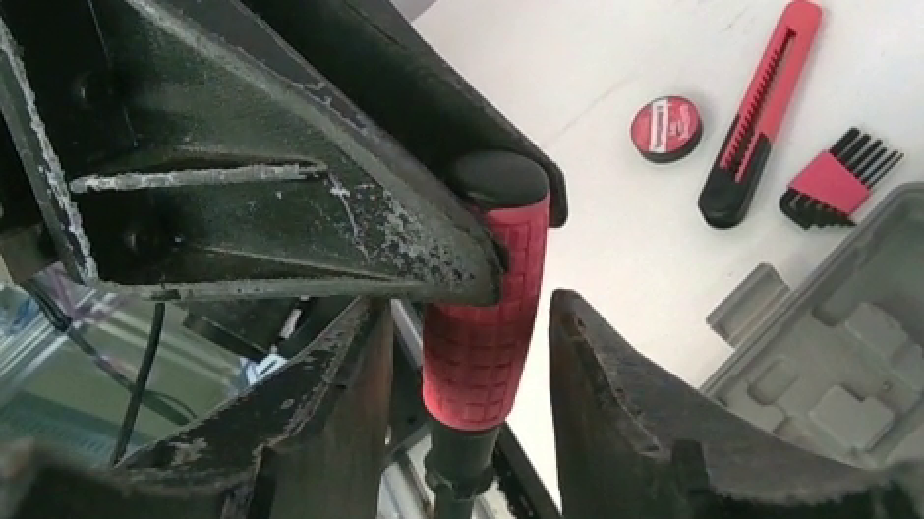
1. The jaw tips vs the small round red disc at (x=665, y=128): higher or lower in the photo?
lower
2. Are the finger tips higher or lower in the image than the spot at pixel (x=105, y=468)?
higher
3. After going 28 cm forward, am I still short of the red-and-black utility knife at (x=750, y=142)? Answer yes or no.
no
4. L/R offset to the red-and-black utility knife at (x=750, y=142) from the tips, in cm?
right: 15.6
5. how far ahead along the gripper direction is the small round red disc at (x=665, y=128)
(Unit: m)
0.254
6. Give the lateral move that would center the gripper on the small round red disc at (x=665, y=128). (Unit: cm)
right: 11.8
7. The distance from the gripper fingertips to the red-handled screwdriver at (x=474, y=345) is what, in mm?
11
